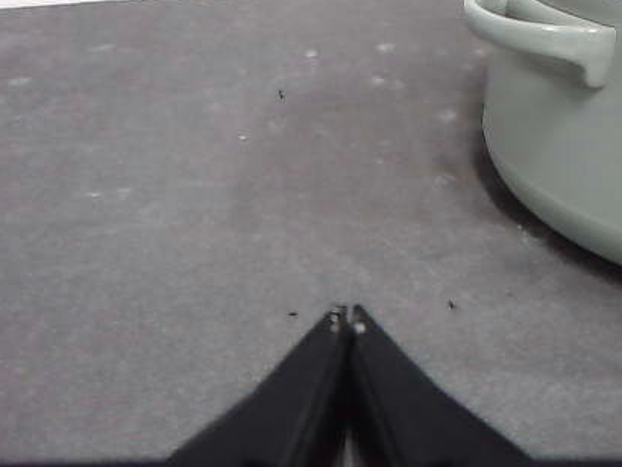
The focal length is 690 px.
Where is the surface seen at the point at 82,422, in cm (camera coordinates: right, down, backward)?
(-8.6, 7.1, -27.3)

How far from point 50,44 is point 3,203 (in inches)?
11.14

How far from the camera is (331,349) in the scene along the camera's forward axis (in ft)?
0.361

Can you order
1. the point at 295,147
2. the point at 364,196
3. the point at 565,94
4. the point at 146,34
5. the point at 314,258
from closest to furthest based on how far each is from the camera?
the point at 565,94
the point at 314,258
the point at 364,196
the point at 295,147
the point at 146,34

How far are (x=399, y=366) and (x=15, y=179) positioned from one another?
0.382 m

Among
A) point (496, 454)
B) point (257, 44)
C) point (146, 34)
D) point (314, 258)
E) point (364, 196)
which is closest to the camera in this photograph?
point (496, 454)

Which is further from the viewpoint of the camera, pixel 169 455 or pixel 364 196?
pixel 364 196

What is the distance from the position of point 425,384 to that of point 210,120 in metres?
0.406

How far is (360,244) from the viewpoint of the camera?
35.4 centimetres

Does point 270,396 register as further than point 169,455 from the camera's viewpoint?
No

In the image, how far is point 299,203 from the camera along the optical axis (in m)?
0.388

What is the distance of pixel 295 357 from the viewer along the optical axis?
10.8 centimetres

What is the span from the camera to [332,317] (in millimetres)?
125

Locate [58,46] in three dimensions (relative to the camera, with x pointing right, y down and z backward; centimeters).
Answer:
(-22.8, -17.0, -62.9)

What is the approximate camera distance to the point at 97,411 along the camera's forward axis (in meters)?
0.277

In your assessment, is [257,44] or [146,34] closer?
[257,44]

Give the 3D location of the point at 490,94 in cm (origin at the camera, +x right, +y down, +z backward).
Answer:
(9.3, -7.2, -34.8)

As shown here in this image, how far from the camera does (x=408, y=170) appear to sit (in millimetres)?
410

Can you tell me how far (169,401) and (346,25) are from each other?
17.71 inches

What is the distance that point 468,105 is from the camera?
1.566ft

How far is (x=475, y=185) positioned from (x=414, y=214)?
0.046 metres

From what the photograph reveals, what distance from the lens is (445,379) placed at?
0.276 m

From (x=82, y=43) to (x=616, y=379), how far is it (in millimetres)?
542
